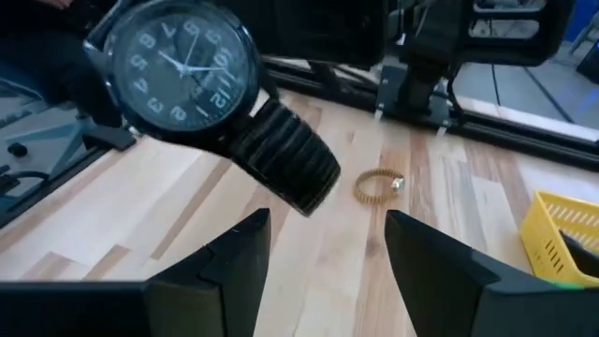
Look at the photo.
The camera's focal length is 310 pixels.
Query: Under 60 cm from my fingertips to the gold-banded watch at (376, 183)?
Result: Yes
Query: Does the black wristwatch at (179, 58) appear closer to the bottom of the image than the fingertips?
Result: No
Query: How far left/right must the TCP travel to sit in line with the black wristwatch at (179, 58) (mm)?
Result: 42 left
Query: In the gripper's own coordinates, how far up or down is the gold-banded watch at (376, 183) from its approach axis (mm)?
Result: 98 down
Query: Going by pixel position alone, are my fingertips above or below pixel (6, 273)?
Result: Above
